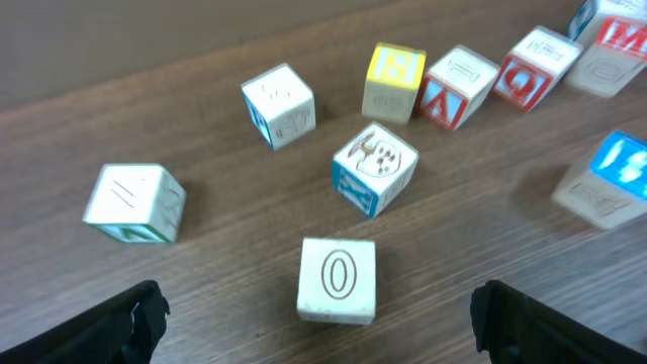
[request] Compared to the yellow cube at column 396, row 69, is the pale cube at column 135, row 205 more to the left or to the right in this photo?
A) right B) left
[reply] B
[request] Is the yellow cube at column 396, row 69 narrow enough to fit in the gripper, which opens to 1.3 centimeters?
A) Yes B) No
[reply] B
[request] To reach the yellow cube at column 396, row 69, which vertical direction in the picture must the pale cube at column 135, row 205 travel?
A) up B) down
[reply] A
